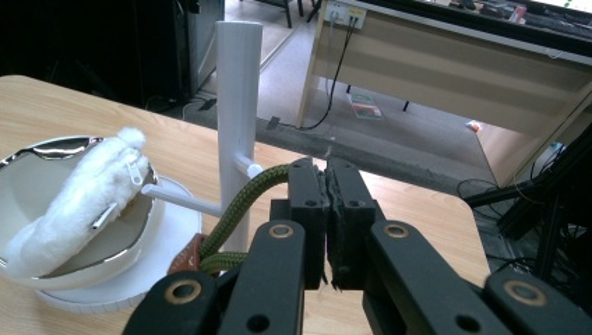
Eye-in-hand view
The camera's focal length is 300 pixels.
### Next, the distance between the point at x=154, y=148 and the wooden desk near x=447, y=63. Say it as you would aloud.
one hundred thirty-one centimetres

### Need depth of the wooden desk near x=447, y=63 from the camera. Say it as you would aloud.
one hundred thirty-two centimetres

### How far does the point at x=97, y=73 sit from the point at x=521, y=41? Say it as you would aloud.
one hundred eighty centimetres

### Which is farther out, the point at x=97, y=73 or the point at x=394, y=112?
the point at x=394, y=112

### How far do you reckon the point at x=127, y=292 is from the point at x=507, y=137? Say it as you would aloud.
one hundred ninety-three centimetres

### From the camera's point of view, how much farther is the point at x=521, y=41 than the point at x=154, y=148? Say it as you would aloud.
seventy-three centimetres

